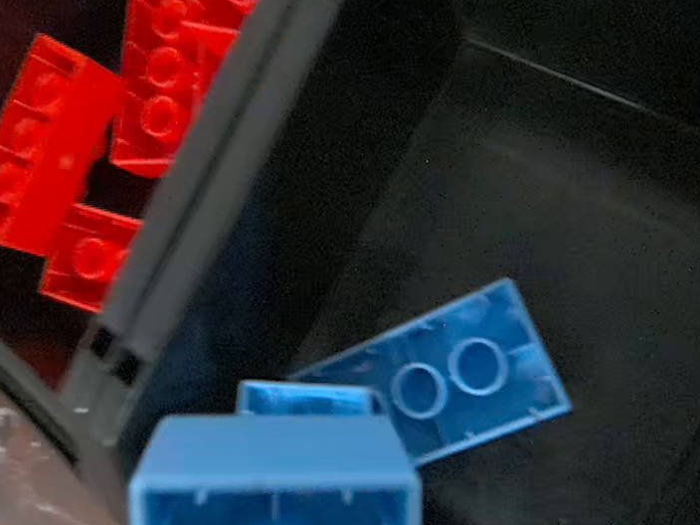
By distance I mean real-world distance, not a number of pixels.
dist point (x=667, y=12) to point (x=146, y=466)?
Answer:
12.3 centimetres
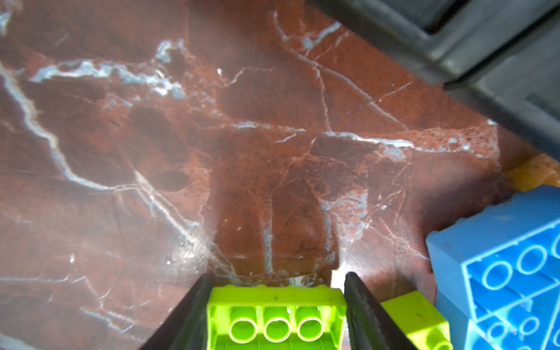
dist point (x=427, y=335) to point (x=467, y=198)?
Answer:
6.5 centimetres
